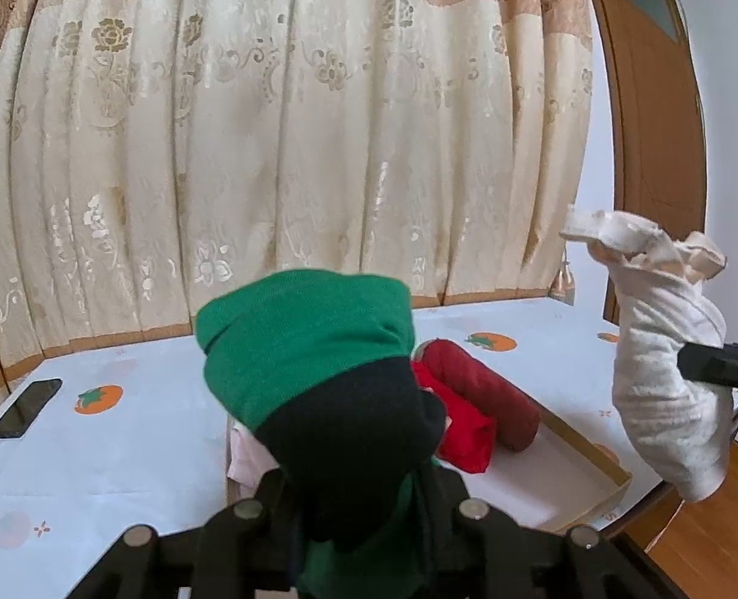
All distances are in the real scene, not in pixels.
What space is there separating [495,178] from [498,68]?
24.4 cm

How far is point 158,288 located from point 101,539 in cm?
46.8

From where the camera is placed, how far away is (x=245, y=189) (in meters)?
0.588

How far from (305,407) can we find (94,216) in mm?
636

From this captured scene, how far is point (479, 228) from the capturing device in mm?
740

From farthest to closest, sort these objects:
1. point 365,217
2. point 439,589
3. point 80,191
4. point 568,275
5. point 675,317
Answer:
point 568,275 > point 365,217 > point 80,191 > point 675,317 > point 439,589

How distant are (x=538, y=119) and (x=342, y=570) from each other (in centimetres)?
86.4

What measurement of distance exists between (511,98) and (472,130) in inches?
5.26

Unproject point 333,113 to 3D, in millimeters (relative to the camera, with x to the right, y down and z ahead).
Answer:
(-61, -334, 600)

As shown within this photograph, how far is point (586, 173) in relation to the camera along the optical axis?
87.3 cm

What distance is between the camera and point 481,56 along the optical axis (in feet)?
2.000

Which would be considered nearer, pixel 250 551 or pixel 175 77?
pixel 250 551

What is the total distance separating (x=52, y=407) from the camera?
1.188ft

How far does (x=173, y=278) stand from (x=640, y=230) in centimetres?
64.5

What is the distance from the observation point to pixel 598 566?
0.158 feet

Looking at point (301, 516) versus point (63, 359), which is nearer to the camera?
point (301, 516)

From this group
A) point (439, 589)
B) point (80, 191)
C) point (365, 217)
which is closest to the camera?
point (439, 589)

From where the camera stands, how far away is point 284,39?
52.5 centimetres

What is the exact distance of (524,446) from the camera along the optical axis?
0.302 m

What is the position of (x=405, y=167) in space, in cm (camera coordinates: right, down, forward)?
(6.9, -24.8, 65.8)

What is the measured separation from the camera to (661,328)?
13.6cm

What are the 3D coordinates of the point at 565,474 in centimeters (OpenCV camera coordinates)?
(18.2, 15.4, 27.6)

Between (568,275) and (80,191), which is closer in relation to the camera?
(80,191)
